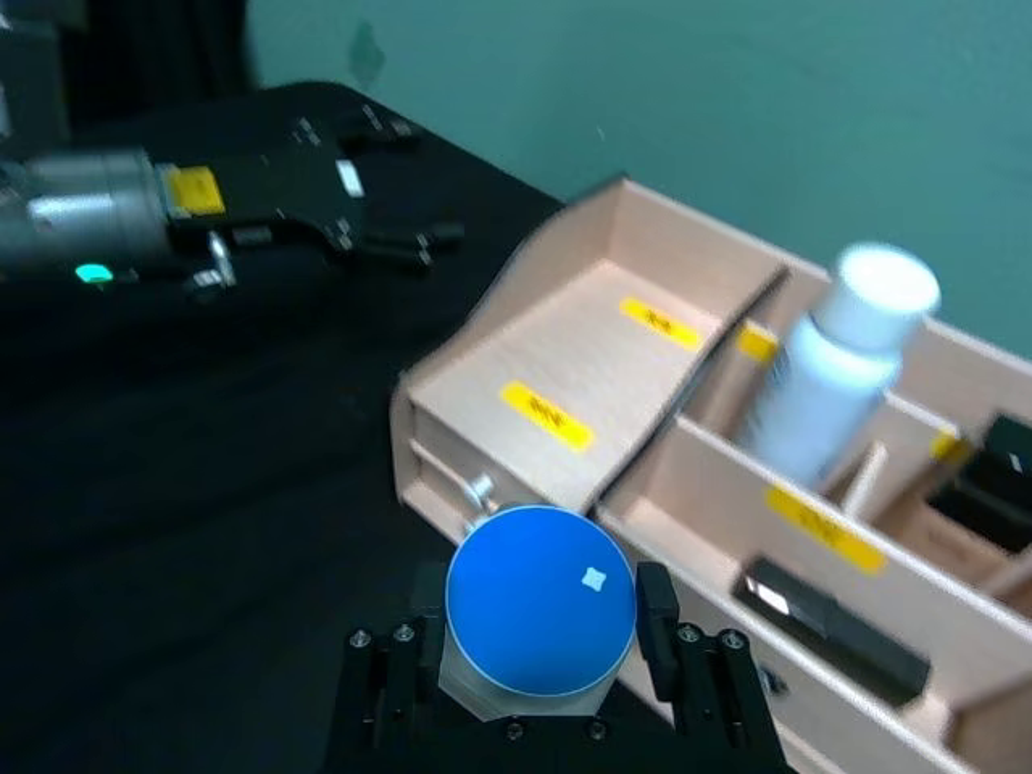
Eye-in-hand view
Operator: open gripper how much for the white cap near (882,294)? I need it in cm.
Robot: Edge to edge, the white cap near (882,294) spans 3.1 cm.
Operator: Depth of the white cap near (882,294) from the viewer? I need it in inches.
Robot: The camera is separated from the white cap near (882,294) by 8.6 in.
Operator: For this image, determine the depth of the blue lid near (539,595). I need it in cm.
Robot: From the lens, the blue lid near (539,595) is about 15.4 cm away.
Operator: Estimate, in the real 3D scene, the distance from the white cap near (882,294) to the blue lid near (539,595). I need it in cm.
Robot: The vector from the white cap near (882,294) to the blue lid near (539,595) has a length of 16.0 cm.
